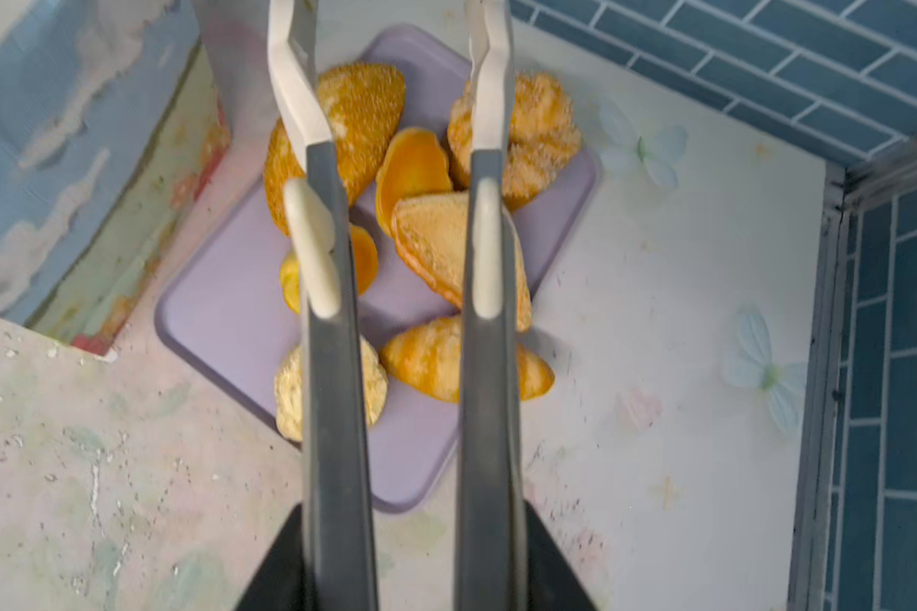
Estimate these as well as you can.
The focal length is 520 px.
Prompt: Is the tray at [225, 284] leftward or rightward of the gripper?
[A] right
[B] left
Response: [B] left

Prompt: Depth to the tray, please.
[A] 936 millimeters
[B] 453 millimeters
Response: [B] 453 millimeters

